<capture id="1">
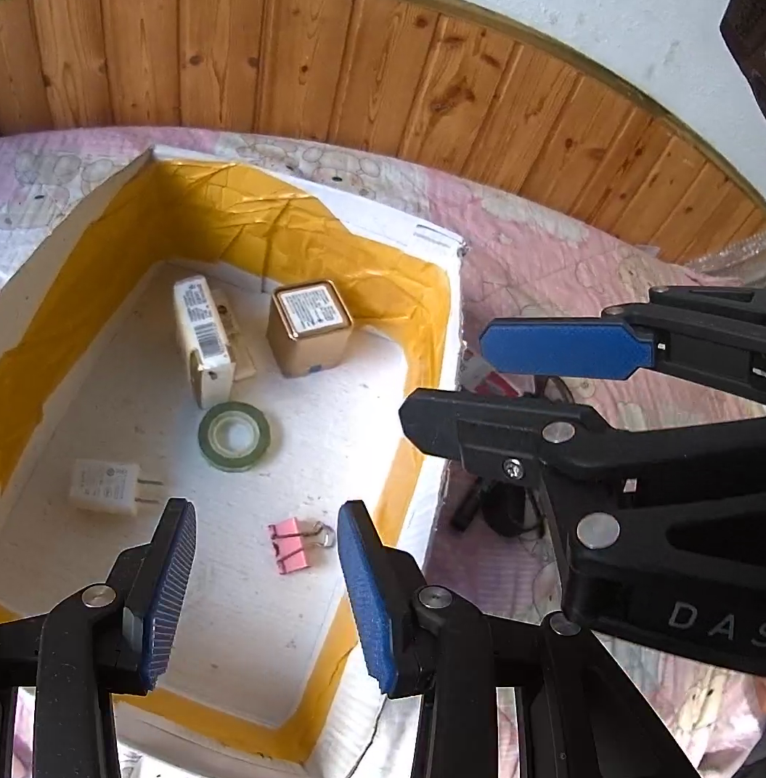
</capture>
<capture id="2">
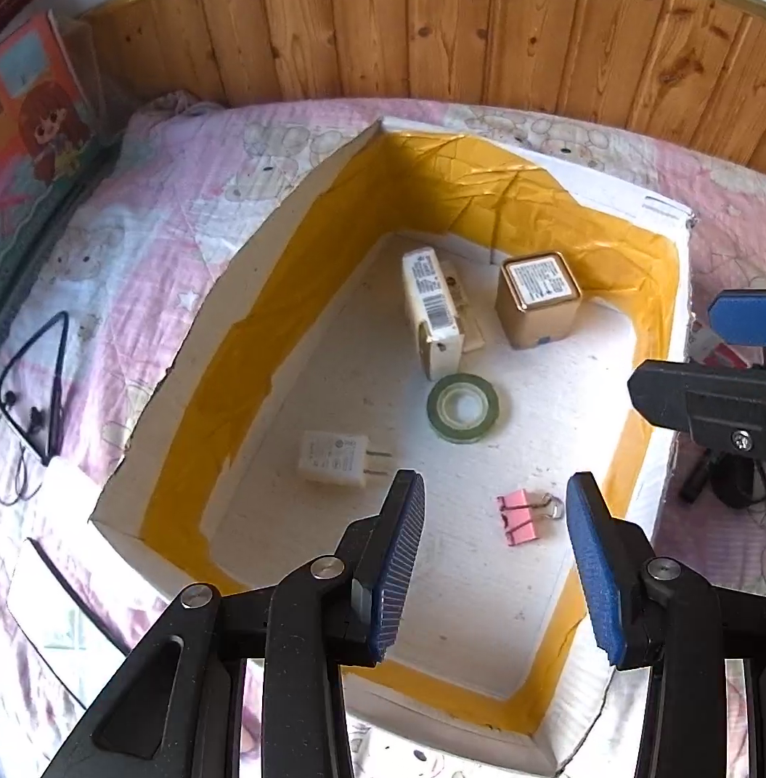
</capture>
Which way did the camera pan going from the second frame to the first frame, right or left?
right
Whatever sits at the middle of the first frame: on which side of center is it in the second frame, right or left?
right
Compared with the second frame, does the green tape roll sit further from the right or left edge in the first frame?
right
